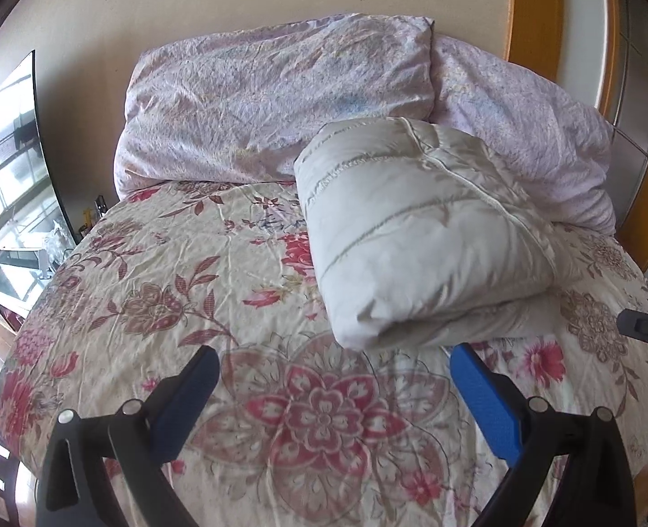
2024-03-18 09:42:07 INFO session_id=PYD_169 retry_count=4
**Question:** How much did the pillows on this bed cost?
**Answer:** The photo doesn't show a price, so I can't tell what the pillows cost.

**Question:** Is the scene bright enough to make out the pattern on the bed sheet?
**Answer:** Yes, the lighting is bright enough that the pattern shows clearly.

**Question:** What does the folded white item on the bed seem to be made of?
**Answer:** It seems to be made of a smooth, padded fabric with stitched seams.

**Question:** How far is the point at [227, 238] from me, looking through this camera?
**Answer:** 341 mm

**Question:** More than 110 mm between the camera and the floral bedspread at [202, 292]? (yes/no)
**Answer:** Yes

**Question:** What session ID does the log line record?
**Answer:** PYD_169

